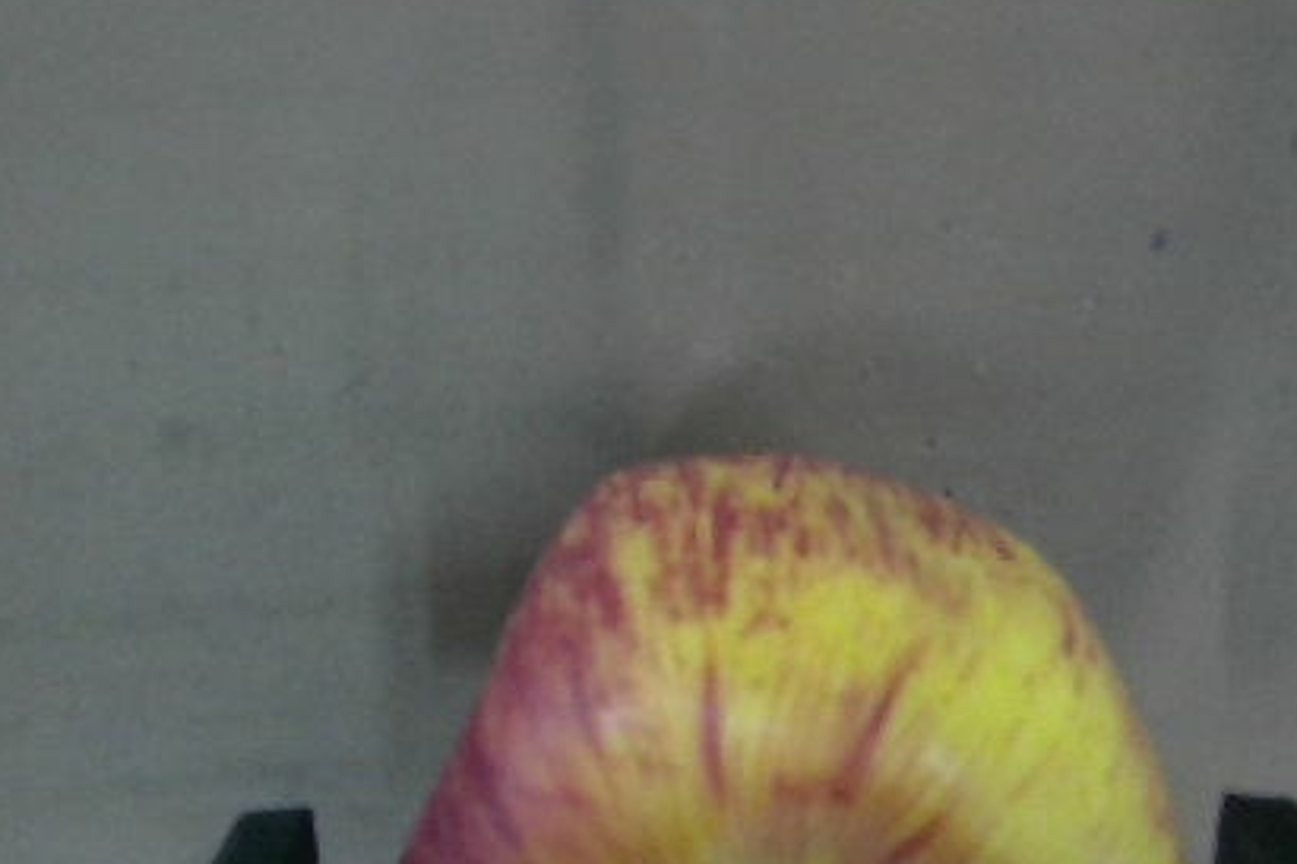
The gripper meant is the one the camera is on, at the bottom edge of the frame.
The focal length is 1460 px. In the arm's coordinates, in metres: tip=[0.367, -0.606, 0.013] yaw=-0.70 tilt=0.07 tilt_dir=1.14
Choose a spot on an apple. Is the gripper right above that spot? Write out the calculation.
Apple: at (801, 792)
Where the gripper would land: (756, 822)
Gap right in the image ≈ 0.001 m
Gap up in the image ≈ 0.025 m
Image right, in the arm's axes = (cos(yaw), sin(yaw)) = (cos(-0.70), sin(-0.70)) = (0.765, -0.644)
Image up, in the arm's axes = (-sin(yaw), cos(yaw)) = (0.644, 0.765)
Move = gap right · image right + gap up · image up = 0.001 · (0.765, -0.644) + 0.025 · (0.644, 0.765) = (0.017, 0.018) m
Goal = tip + move = (0.367, -0.606) + (0.017, 0.018) = (0.384, -0.588) m
Distance to move = √(0.017² + 0.018²) = 0.025 m
Lined up (within 0.02 m)? 0.025 ≥ 0.02, so no
